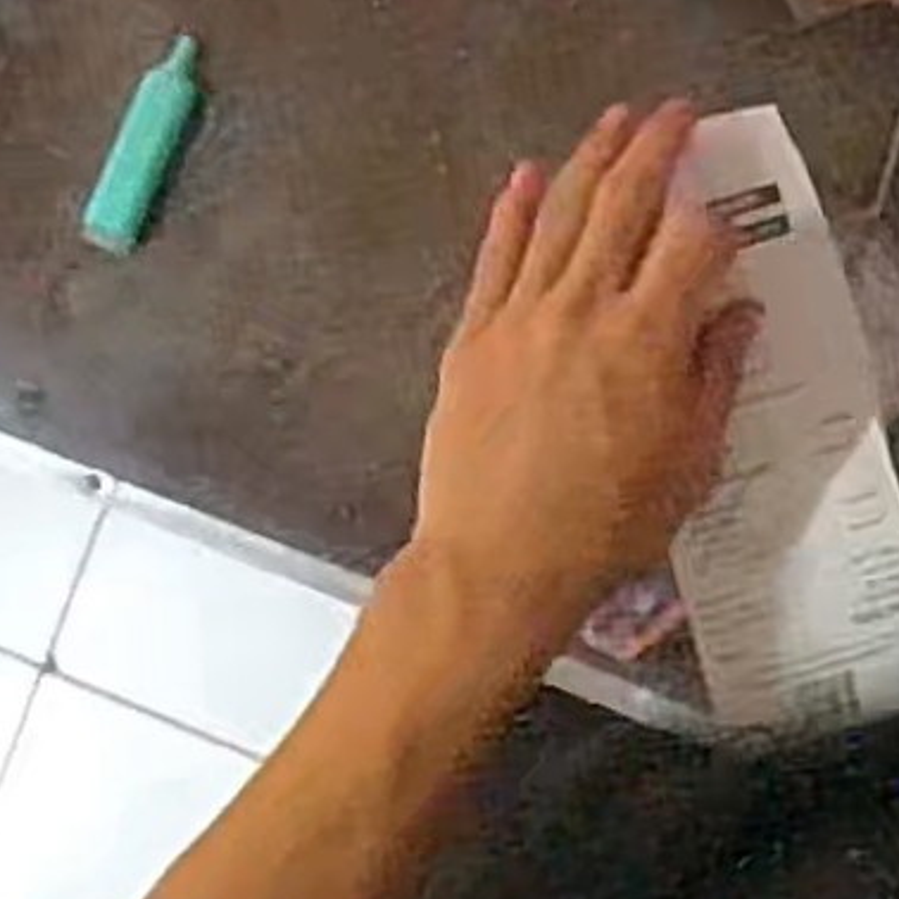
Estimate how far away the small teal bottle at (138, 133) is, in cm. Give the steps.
Edge pixels: (192, 35), (100, 250)
Actual size ~ 10.5 cm
Size in pixels = sqrt((192 - 100)**2 + (250 - 35)**2) = 234 px
Focal length ~ 1620 px
Distance = focal length * actual size / size in pixels = 1620 * 10.5 / 234 = 72.7 cm
